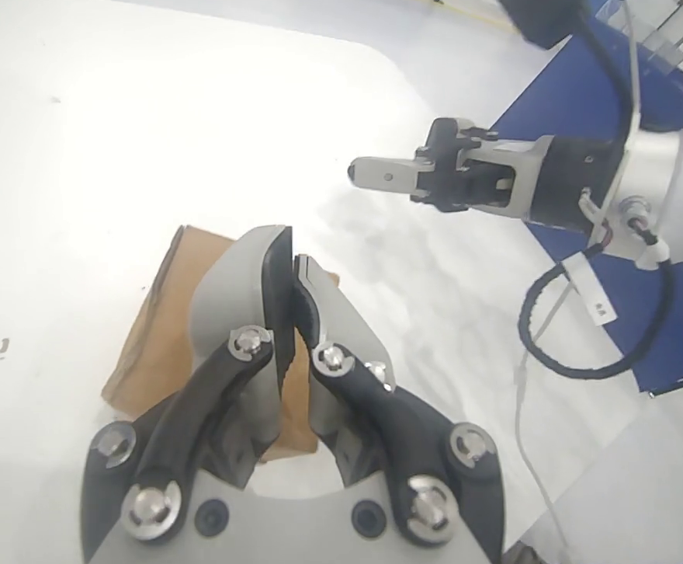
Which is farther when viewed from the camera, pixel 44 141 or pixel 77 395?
pixel 44 141

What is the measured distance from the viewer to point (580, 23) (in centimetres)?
18.4

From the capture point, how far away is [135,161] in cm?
26.8

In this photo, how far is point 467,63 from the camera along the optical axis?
9.339ft

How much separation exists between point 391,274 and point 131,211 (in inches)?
8.43

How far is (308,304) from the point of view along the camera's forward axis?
10.8cm

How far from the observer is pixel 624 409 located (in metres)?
0.377

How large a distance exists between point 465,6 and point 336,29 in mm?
2047

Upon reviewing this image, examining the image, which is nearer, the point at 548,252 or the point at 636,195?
the point at 636,195

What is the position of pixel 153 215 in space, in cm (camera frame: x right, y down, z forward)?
(-13.5, -4.8, 25.2)

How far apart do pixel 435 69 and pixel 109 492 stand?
2954 mm

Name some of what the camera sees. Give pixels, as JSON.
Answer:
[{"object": "cable", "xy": [589, 326]}, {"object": "carton", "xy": [158, 318]}]

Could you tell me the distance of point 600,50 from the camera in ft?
0.615

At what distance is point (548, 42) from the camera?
197mm

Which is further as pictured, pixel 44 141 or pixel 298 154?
pixel 298 154

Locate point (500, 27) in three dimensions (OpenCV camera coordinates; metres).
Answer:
(1.655, -2.618, 3.810)

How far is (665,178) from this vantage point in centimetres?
19.4

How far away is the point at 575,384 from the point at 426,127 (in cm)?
35.1
